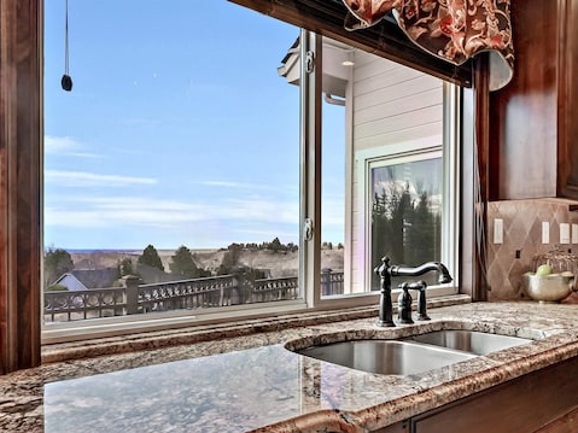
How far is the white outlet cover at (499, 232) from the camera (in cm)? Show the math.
Endpoints: (498, 218), (498, 244)
Physical span ≈ 13.5 cm
Span in the image = 244 - 218 = 26 px
Focal length ≈ 480 px
Depth = focal length · physical span / span in the image = 480 · 13.5 / 26 = 249.2 cm
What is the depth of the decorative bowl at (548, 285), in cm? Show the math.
Endpoints: (523, 285), (574, 284)
Physical span ≈ 25.5 cm
Span in the image = √((574 - 523)² + (285 - 284)²) = 51 px
Depth = focal length · physical span / span in the image = 480 · 25.5 / 51 = 240.0 cm
